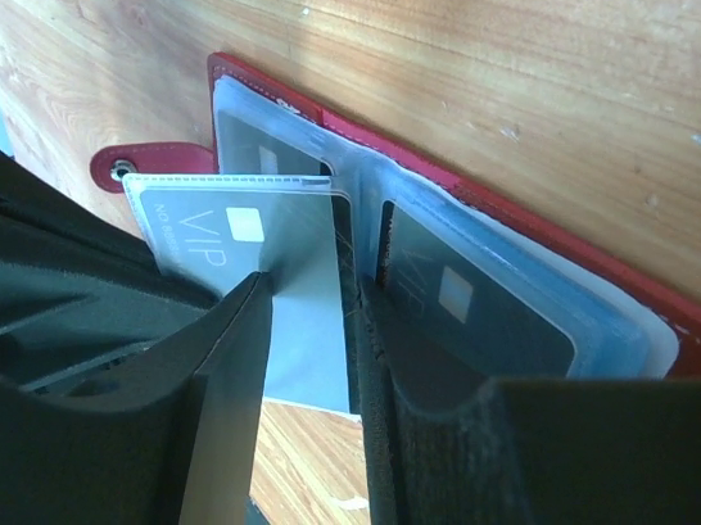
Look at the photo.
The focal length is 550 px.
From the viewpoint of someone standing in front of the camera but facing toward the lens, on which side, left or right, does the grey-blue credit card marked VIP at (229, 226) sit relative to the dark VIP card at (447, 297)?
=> right
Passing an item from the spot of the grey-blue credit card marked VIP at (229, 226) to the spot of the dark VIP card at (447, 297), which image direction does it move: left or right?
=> right
